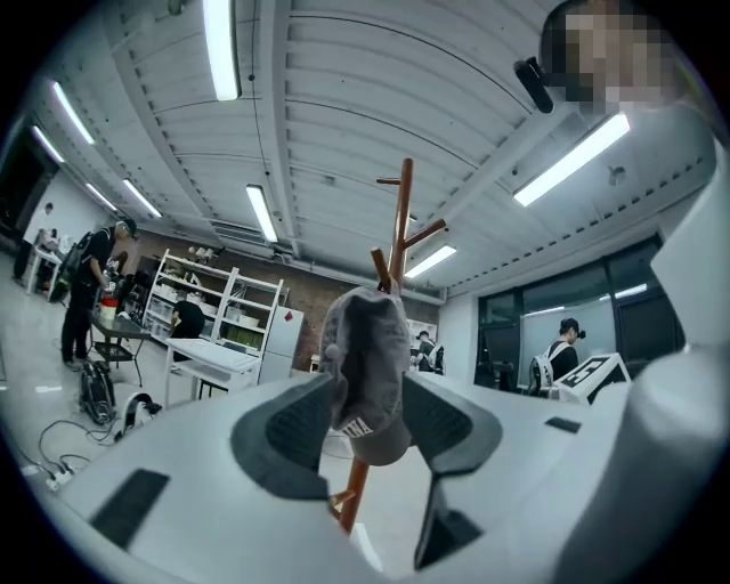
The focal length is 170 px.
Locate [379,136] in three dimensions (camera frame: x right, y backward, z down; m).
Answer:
(0.116, -1.151, -1.306)

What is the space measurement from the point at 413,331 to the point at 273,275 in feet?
10.192

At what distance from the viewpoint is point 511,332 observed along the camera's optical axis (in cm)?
239.8

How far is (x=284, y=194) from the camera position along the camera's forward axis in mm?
1707

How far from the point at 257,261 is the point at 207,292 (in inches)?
44.98

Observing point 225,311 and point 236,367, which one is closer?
point 236,367

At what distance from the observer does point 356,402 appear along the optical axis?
0.603 ft

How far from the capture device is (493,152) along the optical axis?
3.279 ft

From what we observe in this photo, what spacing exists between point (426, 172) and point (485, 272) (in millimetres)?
2287

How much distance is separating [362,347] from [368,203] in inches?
81.14

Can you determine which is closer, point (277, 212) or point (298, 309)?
point (277, 212)

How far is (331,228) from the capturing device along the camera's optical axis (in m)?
2.507

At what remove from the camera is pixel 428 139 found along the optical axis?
3.586 feet

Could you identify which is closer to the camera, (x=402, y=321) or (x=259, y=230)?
(x=402, y=321)

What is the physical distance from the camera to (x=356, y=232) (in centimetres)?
249.1

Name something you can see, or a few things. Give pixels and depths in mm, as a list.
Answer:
- cap [367,372]: 195 mm

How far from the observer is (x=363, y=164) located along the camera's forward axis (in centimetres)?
144.5

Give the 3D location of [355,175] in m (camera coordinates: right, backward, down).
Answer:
(-0.105, -1.576, -1.205)
